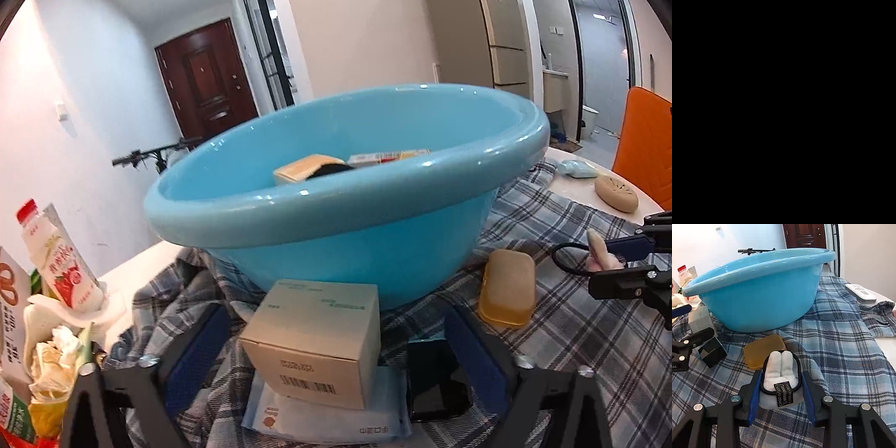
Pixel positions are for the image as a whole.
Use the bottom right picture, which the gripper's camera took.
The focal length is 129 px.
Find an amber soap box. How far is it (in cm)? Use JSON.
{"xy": [763, 351], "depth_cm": 17.4}
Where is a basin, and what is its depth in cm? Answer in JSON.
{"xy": [760, 304], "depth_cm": 16.2}
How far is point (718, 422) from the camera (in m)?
0.051
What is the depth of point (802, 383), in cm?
10.2
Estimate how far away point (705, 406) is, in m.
0.139
